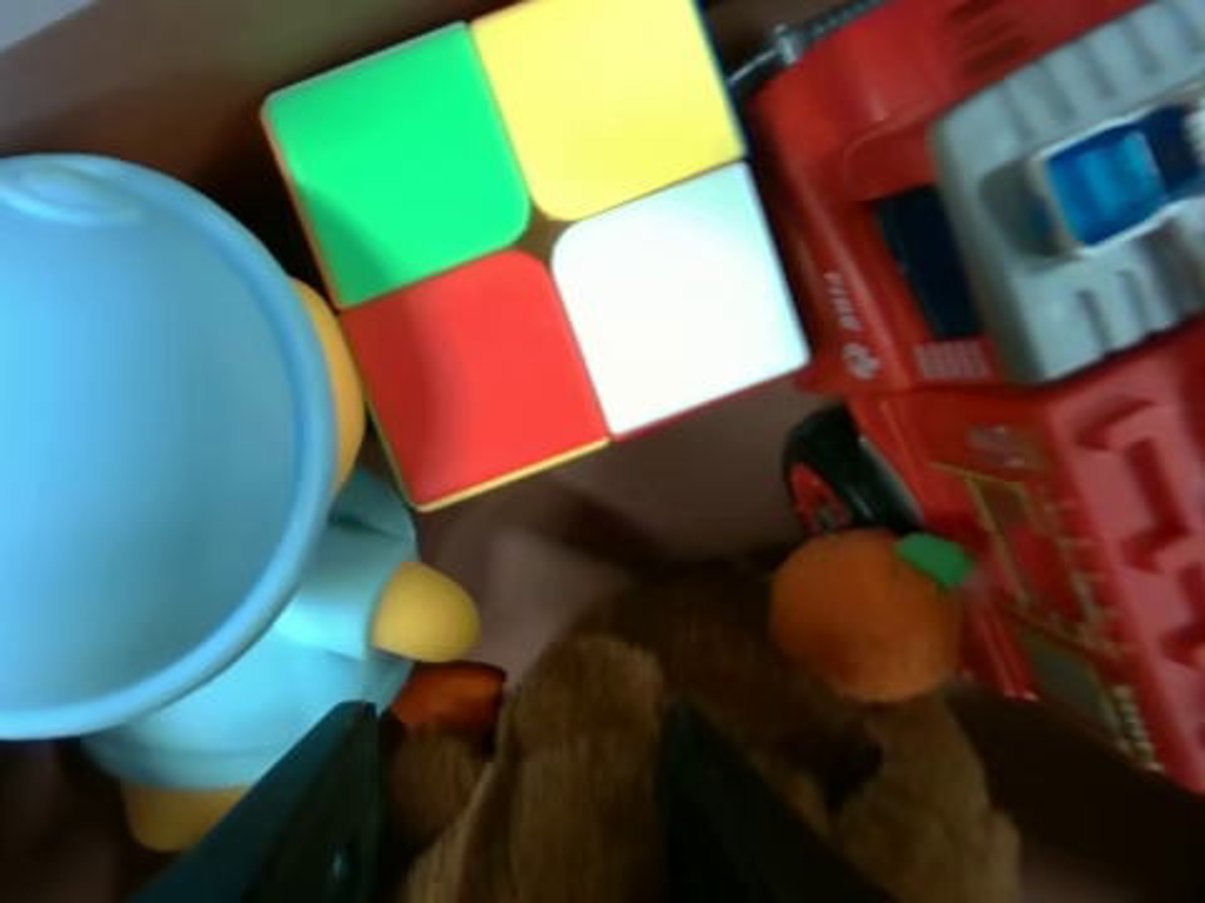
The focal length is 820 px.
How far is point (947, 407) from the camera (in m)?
0.093
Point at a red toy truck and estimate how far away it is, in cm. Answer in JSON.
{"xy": [1043, 161], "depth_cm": 7.3}
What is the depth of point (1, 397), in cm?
7.1
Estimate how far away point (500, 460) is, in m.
0.094
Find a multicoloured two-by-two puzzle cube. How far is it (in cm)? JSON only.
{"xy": [518, 176], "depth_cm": 9.0}
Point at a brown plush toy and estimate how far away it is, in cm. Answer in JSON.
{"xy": [525, 818], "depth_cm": 8.2}
